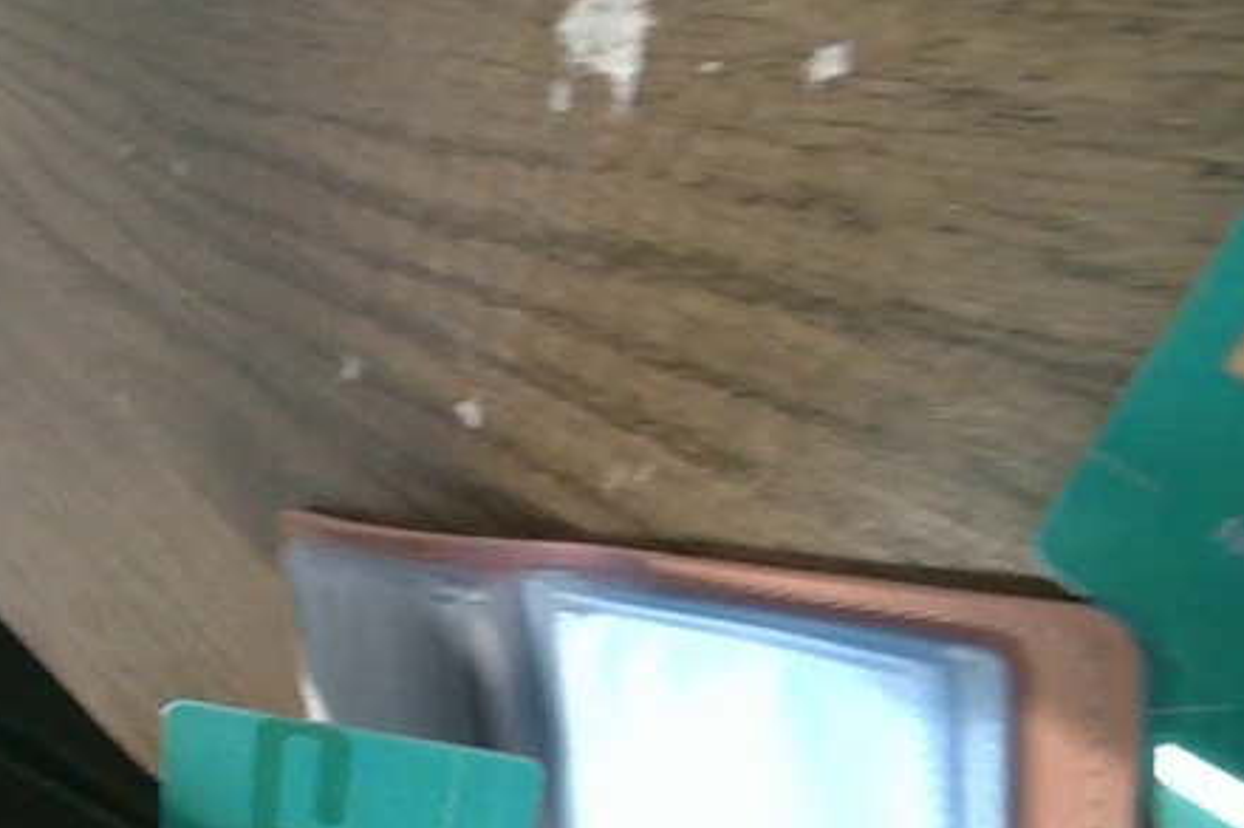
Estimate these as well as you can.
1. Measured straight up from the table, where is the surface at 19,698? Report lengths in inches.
2.6
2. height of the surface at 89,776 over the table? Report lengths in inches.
2.4
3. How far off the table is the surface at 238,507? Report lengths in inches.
0.0
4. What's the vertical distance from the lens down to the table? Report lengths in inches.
4.1
